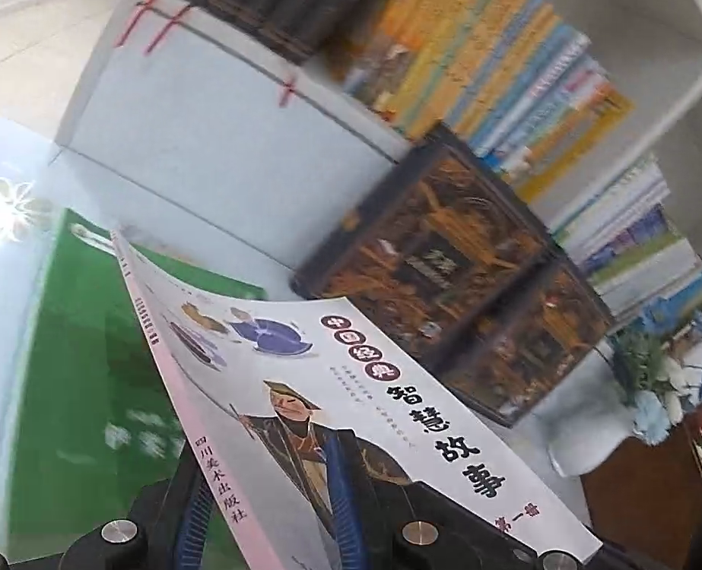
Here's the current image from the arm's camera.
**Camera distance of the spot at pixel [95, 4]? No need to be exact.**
229 centimetres

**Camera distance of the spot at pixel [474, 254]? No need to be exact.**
50 centimetres

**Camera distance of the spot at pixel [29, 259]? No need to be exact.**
29 centimetres

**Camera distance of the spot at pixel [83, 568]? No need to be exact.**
6 centimetres

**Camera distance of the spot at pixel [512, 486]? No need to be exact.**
16 centimetres

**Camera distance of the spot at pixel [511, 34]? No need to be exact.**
41 centimetres

